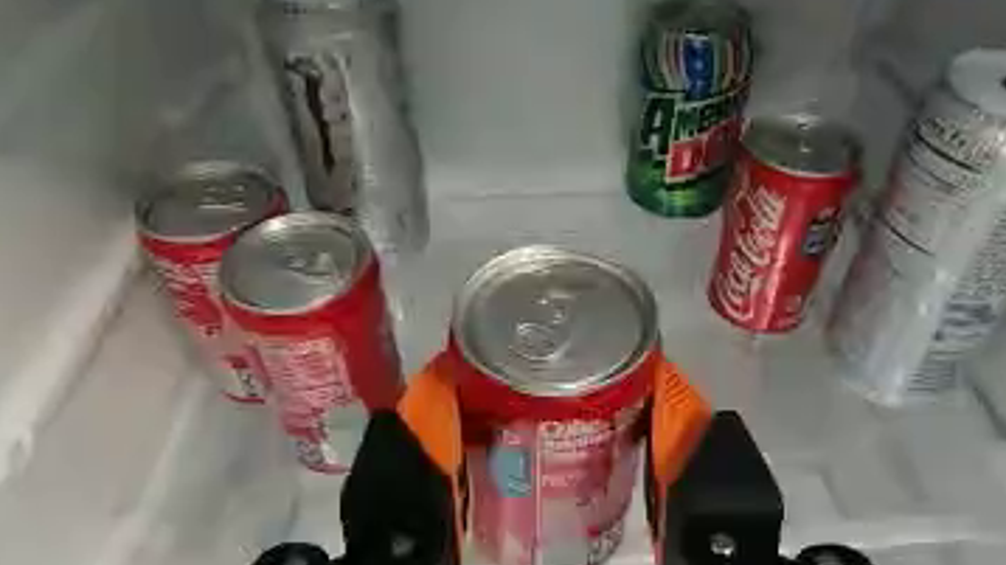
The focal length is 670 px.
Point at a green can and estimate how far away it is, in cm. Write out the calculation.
Position in the image: (689, 111)
Opposite edges: (637, 100), (743, 112)
Apparent size = sqrt((743 - 637)**2 + (112 - 100)**2) = 107 px
True size ~ 6.2 cm
Depth = focal length * true size / apparent size = 670 * 6.2 / 107 = 38.8 cm
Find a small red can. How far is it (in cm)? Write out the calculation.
Position in the image: (785, 229)
Opposite edges: (756, 334), (811, 113)
Apparent size = sqrt((811 - 756)**2 + (334 - 113)**2) = 228 px
True size ~ 11.9 cm
Depth = focal length * true size / apparent size = 670 * 11.9 / 228 = 35.0 cm
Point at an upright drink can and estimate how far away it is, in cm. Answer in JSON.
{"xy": [554, 456], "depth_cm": 18.8}
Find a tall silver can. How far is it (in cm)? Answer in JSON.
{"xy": [352, 125], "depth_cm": 32.5}
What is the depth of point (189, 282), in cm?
26.5
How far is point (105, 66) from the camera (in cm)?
26.1
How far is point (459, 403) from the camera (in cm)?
17.5
